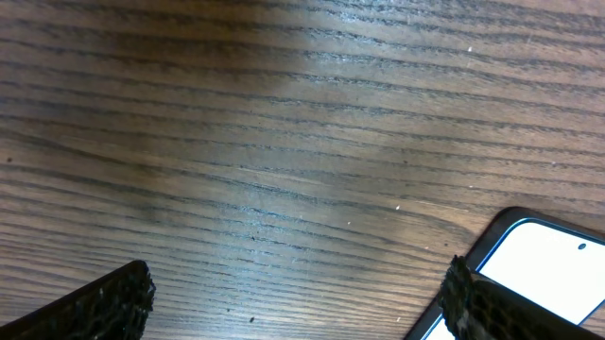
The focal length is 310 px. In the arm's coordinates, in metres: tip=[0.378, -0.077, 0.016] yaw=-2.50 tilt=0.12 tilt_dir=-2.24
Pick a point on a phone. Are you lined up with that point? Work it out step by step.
Phone: at (536, 253)
Going straight down, the gripper lands at: (293, 234)
Error right in the image ≈ 0.099 m
Error up in the image ≈ -0.011 m
Image right, in the arm's axes = (cos(yaw), sin(yaw)) = (cos(-2.50), sin(-2.50)) = (-0.801, -0.598)
Image up, in the arm's axes = (-sin(yaw), cos(yaw)) = (0.598, -0.801)
Move = error right × image right + error up × image up = 0.099 × (-0.801, -0.598) + (-0.011) × (0.598, -0.801) = (-0.086, -0.050) m
Goal = tip + move = (0.378, -0.077) + (-0.086, -0.050) = (0.292, -0.127) m
Distance to move = √((-0.086)² + (-0.050)²) = 0.099 m
Lined up (within 0.02 m)? 0.099 ≥ 0.02, so no
